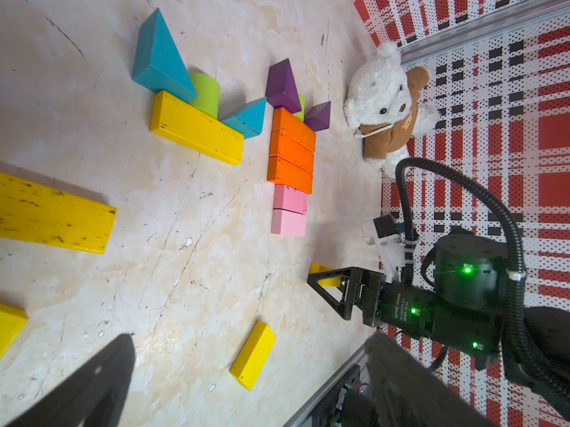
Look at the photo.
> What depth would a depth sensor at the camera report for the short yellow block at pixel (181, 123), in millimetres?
The depth is 194mm.
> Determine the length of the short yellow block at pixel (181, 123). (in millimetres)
I make the short yellow block at pixel (181, 123) about 90mm.
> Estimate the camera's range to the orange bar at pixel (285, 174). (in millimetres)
306mm or so.
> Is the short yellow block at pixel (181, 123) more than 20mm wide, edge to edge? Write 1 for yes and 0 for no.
1
